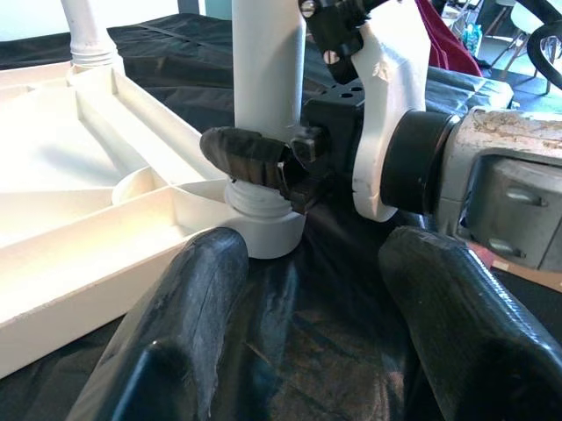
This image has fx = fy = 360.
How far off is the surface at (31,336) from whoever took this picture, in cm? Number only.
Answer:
13.7
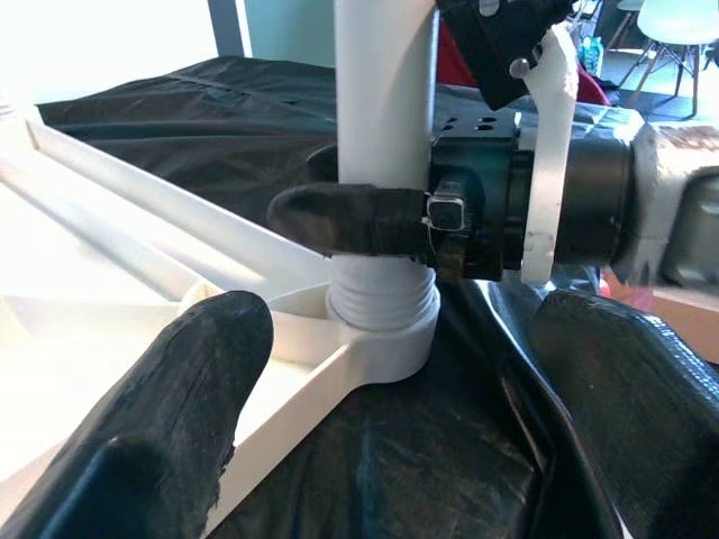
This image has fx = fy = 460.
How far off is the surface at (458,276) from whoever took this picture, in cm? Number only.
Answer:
16.2
